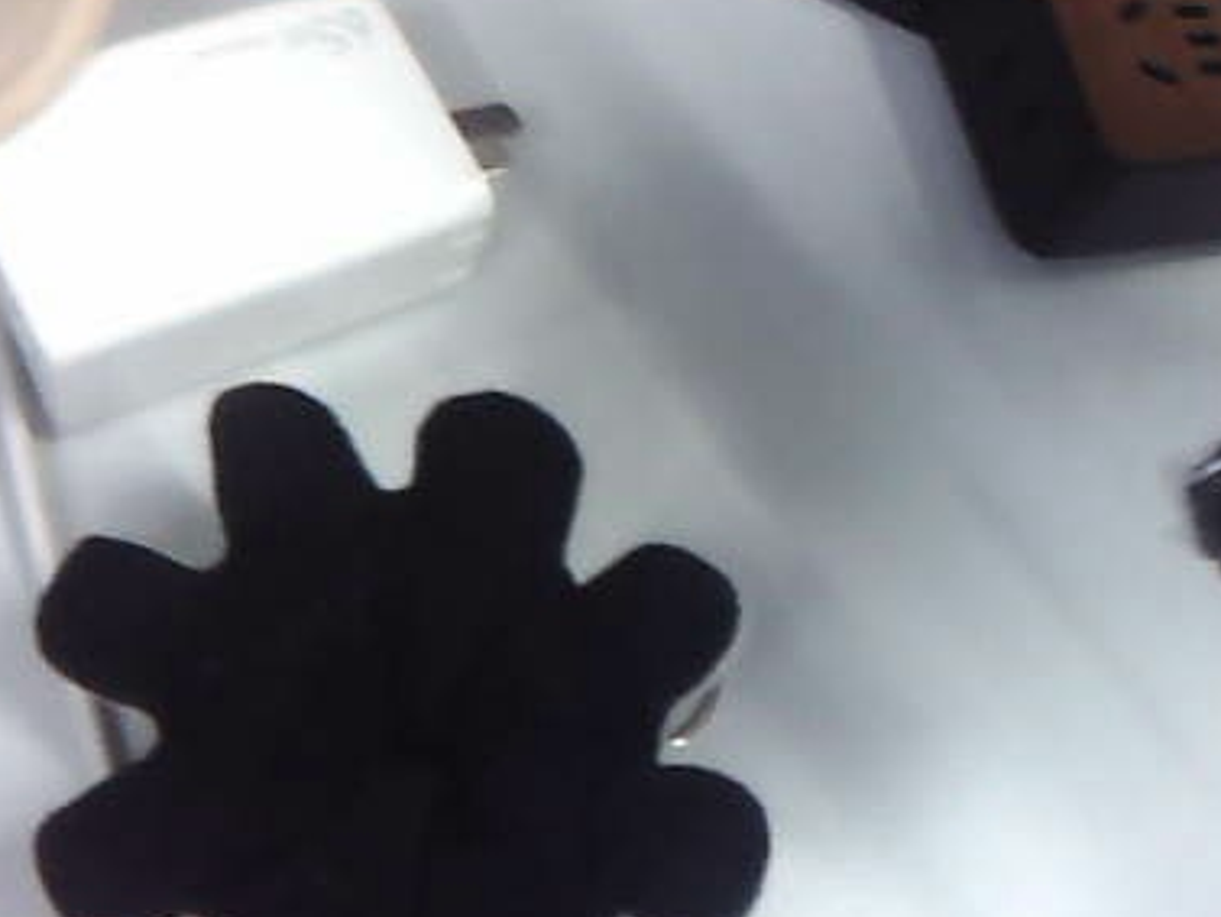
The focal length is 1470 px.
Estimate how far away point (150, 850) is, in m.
0.176
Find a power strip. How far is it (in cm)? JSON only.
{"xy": [1148, 72], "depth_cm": 27.1}
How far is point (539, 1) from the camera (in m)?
0.274
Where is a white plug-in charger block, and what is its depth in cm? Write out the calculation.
Pixel: (257, 179)
Edges: (166, 34), (286, 352)
Span in the image = sqrt((286 - 166)^2 + (352 - 34)^2) = 340 px
Real span: about 4.8 cm
Distance = focal length * real span / span in the image = 1470 * 4.8 / 340 = 20.8 cm
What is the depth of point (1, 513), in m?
0.211
